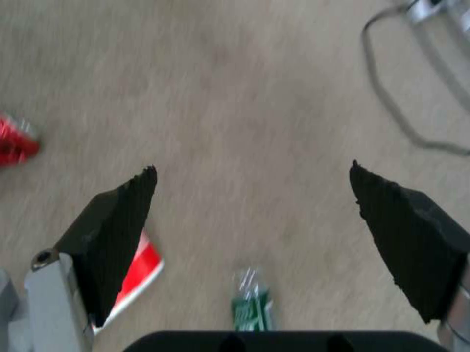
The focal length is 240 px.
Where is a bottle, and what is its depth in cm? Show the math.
Location: (252, 305)
Edge pixels: (231, 299), (271, 299)
Size in pixels = 271 - 231 = 40 px
Real size ≈ 5.4 cm
Depth = focal length × real size / size in pixels = 240 × 5.4 / 40 = 32.4 cm
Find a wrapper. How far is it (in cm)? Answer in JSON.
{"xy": [139, 271], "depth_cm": 32.8}
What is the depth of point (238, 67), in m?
0.478
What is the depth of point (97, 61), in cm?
41.7
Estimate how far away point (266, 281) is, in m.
0.380
